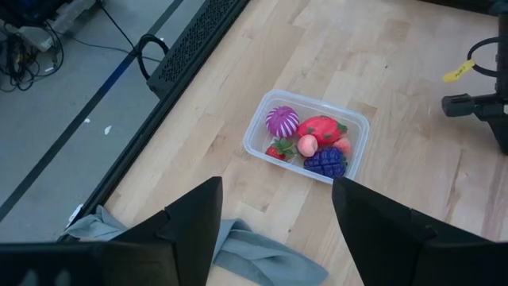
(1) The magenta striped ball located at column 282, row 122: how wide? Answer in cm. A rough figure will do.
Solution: About 5 cm.
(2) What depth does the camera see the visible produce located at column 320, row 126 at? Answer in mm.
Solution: About 396 mm.
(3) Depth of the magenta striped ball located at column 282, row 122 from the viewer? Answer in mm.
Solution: About 415 mm.
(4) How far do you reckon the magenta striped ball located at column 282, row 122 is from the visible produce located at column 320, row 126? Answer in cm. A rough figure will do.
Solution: About 6 cm.
